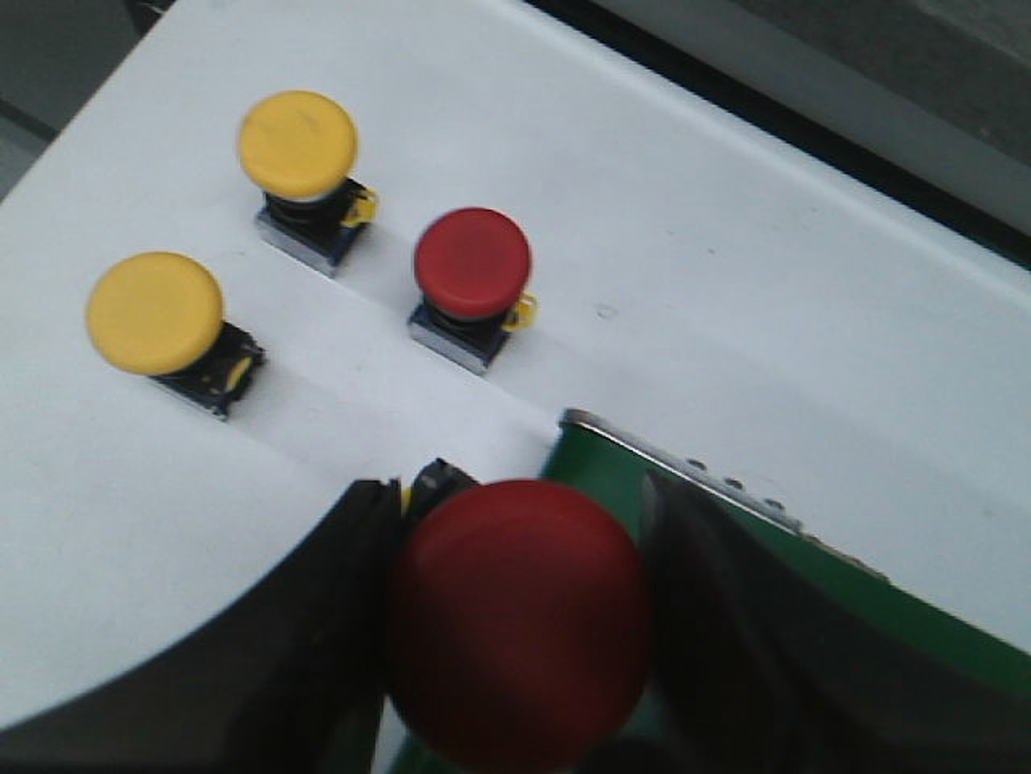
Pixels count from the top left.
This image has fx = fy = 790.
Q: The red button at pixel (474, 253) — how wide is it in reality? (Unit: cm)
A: 3.7 cm
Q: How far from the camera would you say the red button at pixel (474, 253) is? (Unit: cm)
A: 25.6 cm
